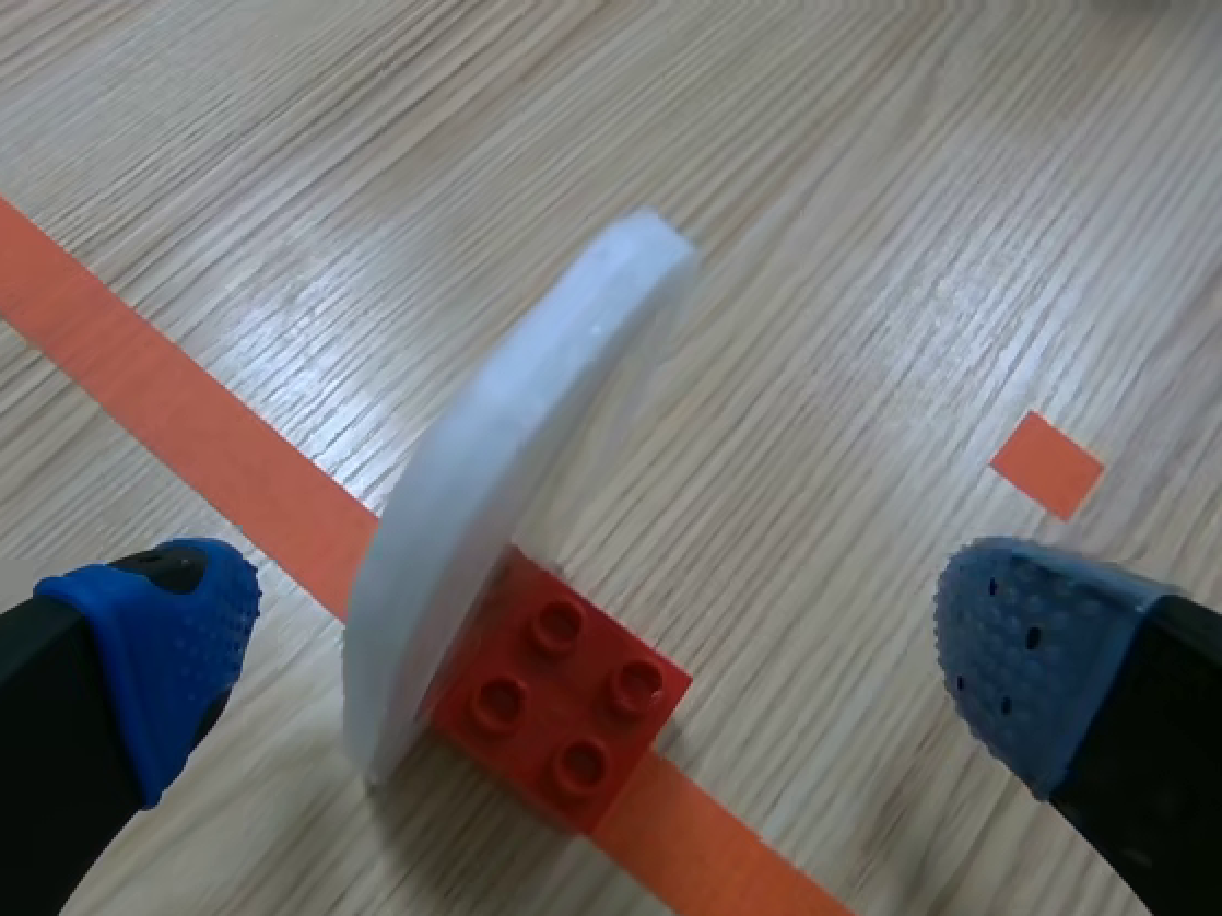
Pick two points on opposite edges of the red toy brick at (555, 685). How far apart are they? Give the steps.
Physical span ~ 3.2 cm
Opposite edges: (491, 774), (606, 617)
Apparent span = sqrt((606 - 491)**2 + (774 - 617)**2) = 195 px
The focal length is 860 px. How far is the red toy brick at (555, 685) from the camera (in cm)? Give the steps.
Distance = focal length * physical span / apparent span = 860 * 3.2 / 195 = 14.1 cm
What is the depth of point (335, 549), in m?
0.170
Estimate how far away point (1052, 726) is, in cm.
8.9
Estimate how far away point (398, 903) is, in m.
0.148
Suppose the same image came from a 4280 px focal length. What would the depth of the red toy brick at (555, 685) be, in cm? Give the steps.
Distance = focal length * physical span / apparent span = 4280 * 3.2 / 195 = 70.2 cm
